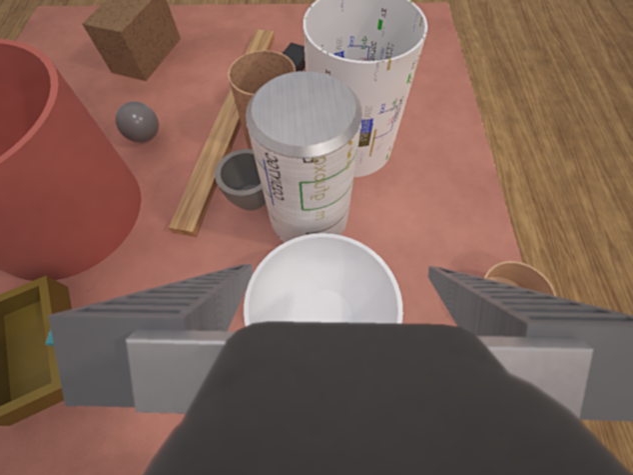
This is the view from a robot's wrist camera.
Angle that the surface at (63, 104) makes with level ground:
90°
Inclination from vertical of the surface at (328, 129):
90°
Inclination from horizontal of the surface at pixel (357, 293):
44°
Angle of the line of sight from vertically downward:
27°
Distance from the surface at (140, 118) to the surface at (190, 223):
11 cm
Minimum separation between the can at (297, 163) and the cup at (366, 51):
2 cm
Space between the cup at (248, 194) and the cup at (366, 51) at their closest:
5 cm
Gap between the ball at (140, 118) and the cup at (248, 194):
9 cm
